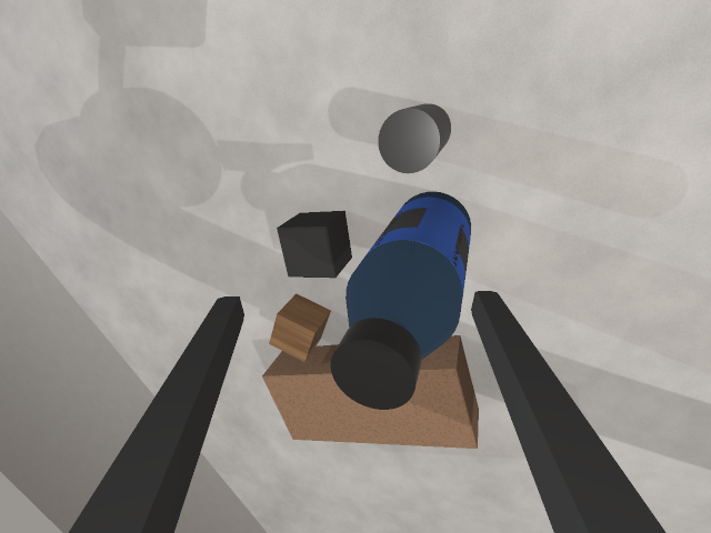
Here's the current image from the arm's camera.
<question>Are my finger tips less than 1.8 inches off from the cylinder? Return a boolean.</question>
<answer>False</answer>
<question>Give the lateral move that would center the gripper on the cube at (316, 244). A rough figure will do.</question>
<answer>1 inch left.</answer>
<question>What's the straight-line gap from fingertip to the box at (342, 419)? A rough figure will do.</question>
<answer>9 inches.</answer>
